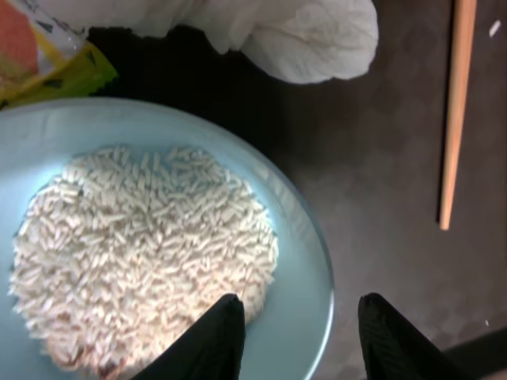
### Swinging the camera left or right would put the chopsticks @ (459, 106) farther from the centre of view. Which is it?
Left

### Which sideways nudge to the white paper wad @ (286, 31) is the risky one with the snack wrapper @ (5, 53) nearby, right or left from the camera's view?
Left

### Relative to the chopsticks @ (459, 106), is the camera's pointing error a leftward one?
Yes

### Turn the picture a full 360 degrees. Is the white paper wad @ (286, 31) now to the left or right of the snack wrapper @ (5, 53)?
Right

